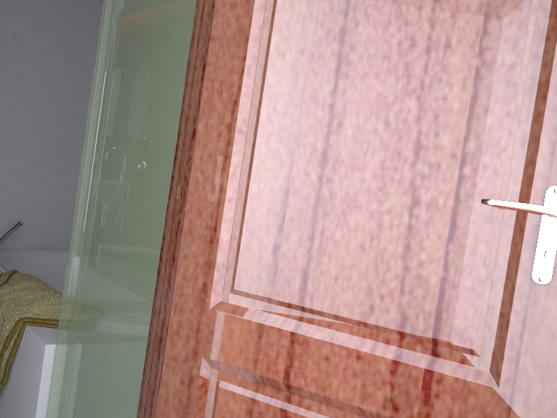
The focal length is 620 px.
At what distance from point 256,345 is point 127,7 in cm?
122

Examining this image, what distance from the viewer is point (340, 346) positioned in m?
1.01

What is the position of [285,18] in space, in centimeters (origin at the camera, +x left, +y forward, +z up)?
(-1, 108, 33)

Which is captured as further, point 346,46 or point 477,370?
point 346,46

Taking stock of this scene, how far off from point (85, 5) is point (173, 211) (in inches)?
113

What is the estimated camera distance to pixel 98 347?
1794 mm

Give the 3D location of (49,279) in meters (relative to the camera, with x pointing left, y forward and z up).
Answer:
(1.31, 3.54, -0.40)

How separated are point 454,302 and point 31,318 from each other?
1698mm

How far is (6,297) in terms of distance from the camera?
7.81ft

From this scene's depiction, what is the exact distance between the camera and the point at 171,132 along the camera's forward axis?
1557mm

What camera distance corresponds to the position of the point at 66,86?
144 inches

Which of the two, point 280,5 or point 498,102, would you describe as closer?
point 498,102

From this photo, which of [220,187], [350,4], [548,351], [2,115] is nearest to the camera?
[548,351]

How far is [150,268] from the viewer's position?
1.58 metres

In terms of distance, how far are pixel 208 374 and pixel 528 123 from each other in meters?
0.69

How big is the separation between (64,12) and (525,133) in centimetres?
329

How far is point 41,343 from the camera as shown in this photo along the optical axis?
2008 millimetres

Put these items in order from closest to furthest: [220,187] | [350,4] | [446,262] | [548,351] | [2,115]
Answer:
[548,351]
[446,262]
[350,4]
[220,187]
[2,115]

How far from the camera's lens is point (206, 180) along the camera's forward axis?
3.74 ft

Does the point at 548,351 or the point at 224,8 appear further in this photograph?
the point at 224,8

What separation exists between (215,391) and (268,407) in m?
0.11

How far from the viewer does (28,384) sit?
2077 millimetres

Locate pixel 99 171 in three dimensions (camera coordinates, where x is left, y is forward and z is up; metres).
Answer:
(0.55, 1.92, 0.11)
